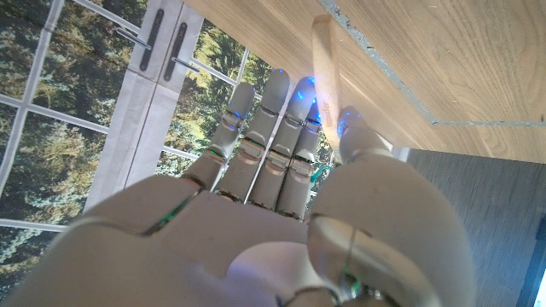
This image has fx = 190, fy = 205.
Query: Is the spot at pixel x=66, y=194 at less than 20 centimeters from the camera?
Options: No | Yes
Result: No
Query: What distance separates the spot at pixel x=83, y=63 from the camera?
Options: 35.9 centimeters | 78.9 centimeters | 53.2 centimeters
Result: 35.9 centimeters
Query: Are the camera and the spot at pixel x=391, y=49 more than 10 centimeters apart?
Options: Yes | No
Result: Yes
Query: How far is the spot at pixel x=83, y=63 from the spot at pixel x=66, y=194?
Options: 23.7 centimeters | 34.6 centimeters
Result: 23.7 centimeters
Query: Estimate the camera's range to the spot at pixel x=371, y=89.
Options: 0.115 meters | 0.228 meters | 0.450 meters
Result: 0.450 meters
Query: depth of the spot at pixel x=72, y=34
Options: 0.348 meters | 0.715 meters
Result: 0.348 meters
